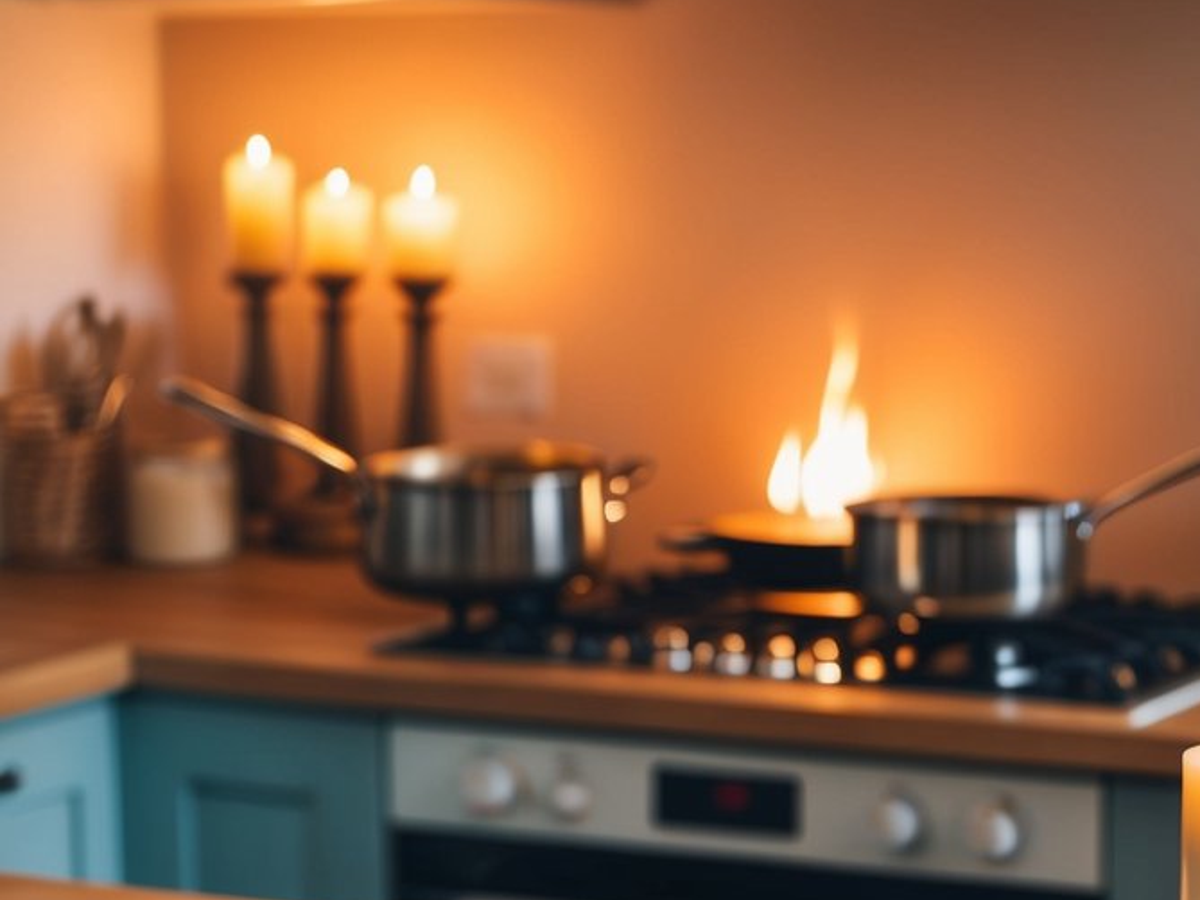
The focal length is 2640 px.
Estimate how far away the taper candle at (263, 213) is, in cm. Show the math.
Endpoints: (259, 133), (259, 275)
Physical size ≈ 18.6 cm
Size in pixels = 275 - 133 = 142 px
Distance = focal length × physical size / size in pixels = 2640 × 18.6 / 142 = 345.8 cm
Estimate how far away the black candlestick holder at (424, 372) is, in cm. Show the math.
Endpoints: (421, 278), (421, 447)
Physical size ≈ 21.9 cm
Size in pixels = 447 - 278 = 169 px
Distance = focal length × physical size / size in pixels = 2640 × 21.9 / 169 = 342.1 cm
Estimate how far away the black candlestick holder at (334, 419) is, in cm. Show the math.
Endpoints: (324, 275), (318, 553)
Physical size ≈ 36.6 cm
Size in pixels = √((324 - 318)² + (553 - 275)²) = 278 px
Distance = focal length × physical size / size in pixels = 2640 × 36.6 / 278 = 347.6 cm
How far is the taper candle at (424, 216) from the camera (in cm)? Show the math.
Endpoints: (421, 164), (421, 282)
Physical size ≈ 15.2 cm
Size in pixels = 282 - 164 = 118 px
Distance = focal length × physical size / size in pixels = 2640 × 15.2 / 118 = 340.1 cm
